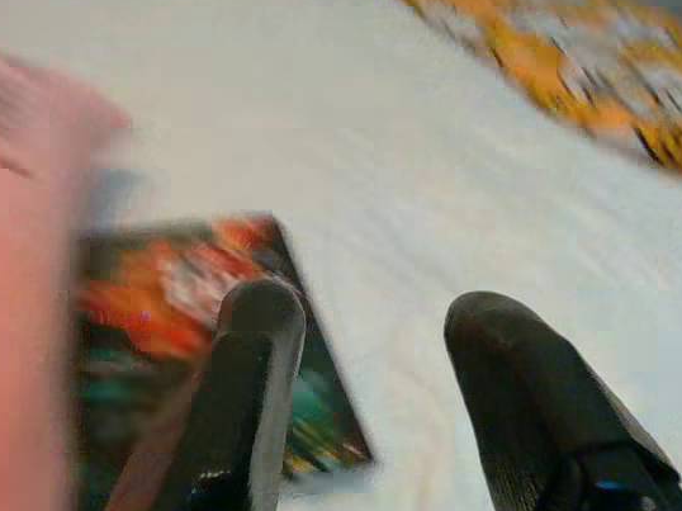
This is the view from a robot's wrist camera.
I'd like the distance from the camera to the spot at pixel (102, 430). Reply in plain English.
The photo places the spot at pixel (102, 430) at a depth of 252 mm.
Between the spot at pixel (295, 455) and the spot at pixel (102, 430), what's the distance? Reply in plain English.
The direct distance between the spot at pixel (295, 455) and the spot at pixel (102, 430) works out to 97 mm.
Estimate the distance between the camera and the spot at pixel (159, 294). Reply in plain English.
Measured from the camera, the spot at pixel (159, 294) is 317 mm away.
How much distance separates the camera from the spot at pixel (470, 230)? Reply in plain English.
Along the camera's viewing axis, the spot at pixel (470, 230) is 448 mm out.
